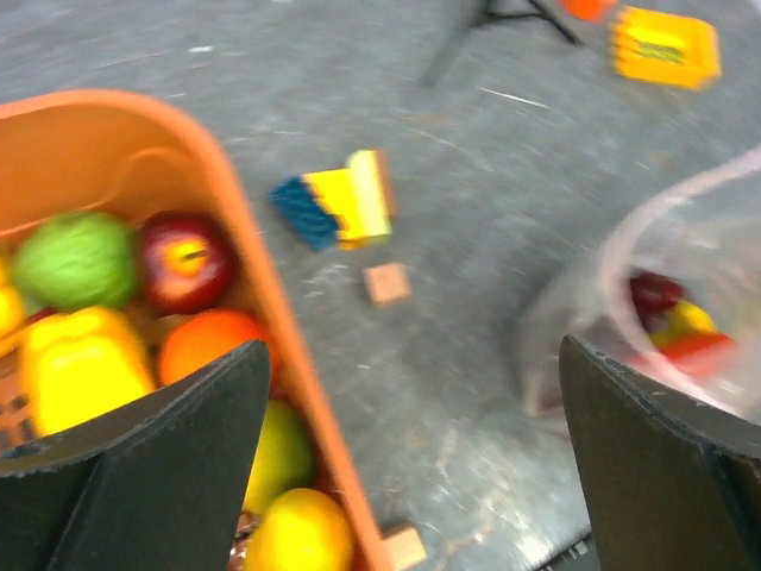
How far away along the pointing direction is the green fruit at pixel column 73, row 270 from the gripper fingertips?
Roughly 13.9 cm.

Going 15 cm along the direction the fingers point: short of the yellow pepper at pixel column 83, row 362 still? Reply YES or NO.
NO.

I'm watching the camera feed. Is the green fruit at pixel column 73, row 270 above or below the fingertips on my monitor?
Above.

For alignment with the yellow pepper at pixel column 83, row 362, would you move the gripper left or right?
Left.

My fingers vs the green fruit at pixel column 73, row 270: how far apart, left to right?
22.2 cm to the left.

